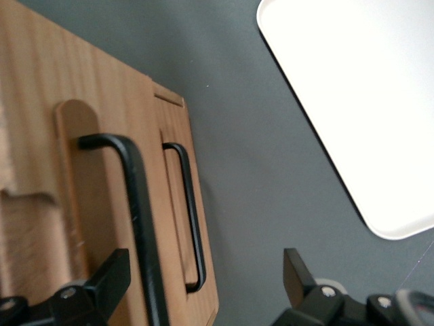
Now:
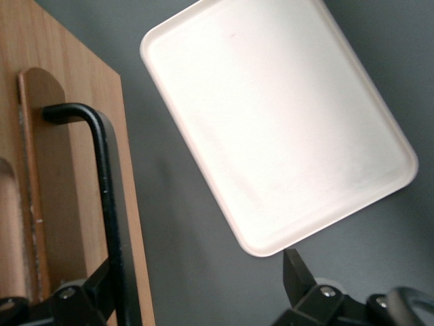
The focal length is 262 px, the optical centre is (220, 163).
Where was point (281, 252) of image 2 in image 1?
[412, 236]
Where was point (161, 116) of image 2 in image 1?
[278, 90]
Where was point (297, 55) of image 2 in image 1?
out of view
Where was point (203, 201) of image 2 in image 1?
[324, 180]
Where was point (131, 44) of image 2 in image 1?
[245, 12]
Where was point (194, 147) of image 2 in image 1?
[316, 123]
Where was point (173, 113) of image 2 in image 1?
[291, 86]
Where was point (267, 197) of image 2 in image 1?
[398, 177]
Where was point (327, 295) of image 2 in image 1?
on the gripper
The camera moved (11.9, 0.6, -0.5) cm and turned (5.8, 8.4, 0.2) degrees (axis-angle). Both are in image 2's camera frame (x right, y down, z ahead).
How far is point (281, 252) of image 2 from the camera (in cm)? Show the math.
Match in image 1: (412, 236)
Lens distortion: small
Without the rotation = (412, 236) rotated by (-5.8, -8.4, -0.2) degrees = (364, 257)
Shift in x = 364 - 281 = 83 px
Pixels from centre = 364 - 220 = 144 px
Depth = (focal length * move right - pixels from centre * move ahead) / shift = (262 * 11.9 - 144 * (-0.5)) / 83 = (3117.8 - (-72)) / 83 = 3189.8 / 83 = 38.4 cm
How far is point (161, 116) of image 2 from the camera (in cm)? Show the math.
Match in image 1: (278, 90)
Lens distortion: small
Without the rotation = (278, 90) rotated by (-5.8, -8.4, -0.2) degrees = (238, 119)
Shift in x = 238 - 161 = 77 px
Pixels from centre = 238 - 220 = 18 px
Depth = (focal length * move right - pixels from centre * move ahead) / shift = (262 * 11.9 - 18 * (-0.5)) / 77 = (3117.8 - (-9)) / 77 = 3126.8 / 77 = 40.6 cm
